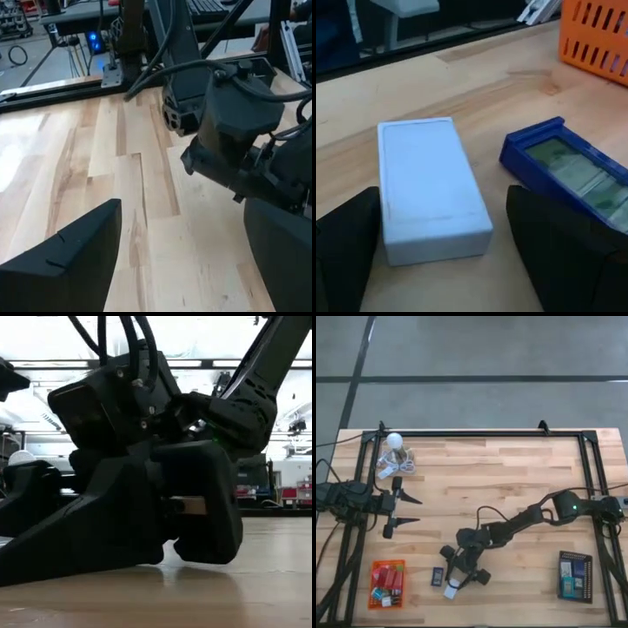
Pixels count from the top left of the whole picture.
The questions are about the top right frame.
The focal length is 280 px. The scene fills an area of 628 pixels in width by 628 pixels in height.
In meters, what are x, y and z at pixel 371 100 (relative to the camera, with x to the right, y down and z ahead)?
(-0.060, -0.033, 0.163)

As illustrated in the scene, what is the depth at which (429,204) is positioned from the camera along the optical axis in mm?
92

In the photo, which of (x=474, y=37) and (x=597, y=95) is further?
(x=474, y=37)

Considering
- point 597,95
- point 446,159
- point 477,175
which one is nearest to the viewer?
point 446,159

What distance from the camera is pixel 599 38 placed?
0.20 meters

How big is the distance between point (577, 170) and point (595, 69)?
0.405 ft

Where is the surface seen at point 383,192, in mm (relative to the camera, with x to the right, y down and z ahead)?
(-30, 13, 93)

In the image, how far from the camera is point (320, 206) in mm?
103

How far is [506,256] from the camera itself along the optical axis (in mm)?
101

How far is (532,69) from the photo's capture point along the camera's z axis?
21.8cm

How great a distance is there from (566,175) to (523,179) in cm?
1.7

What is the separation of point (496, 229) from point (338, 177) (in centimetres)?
6.8

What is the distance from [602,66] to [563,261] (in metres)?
0.17

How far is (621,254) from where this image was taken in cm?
6.6

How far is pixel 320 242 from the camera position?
6.1 centimetres

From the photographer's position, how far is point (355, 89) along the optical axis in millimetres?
170

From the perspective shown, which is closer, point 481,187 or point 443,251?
point 443,251

